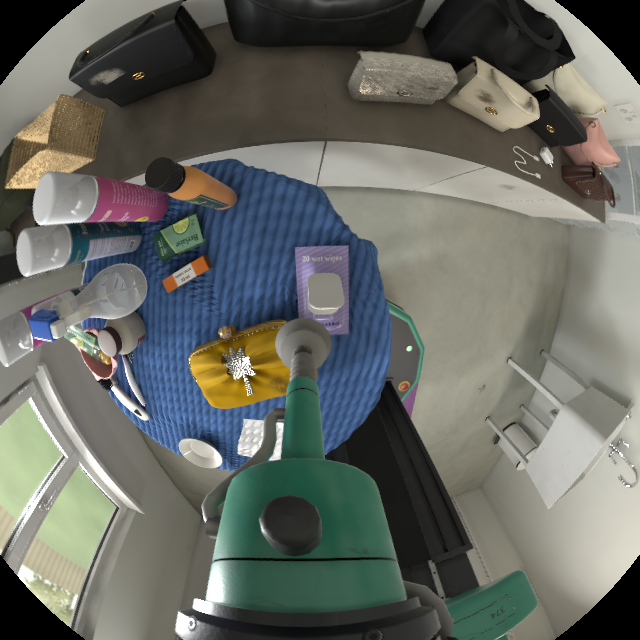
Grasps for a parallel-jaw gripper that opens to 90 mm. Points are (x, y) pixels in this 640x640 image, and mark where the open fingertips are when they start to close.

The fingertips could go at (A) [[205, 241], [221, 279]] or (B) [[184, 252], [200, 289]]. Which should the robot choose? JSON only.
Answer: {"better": "B", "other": "blocked"}

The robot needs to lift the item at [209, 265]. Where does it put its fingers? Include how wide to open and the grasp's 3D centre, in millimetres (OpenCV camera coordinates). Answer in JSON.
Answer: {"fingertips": [[182, 260], [194, 286]], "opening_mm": 45, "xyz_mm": [-204, -72, 328]}

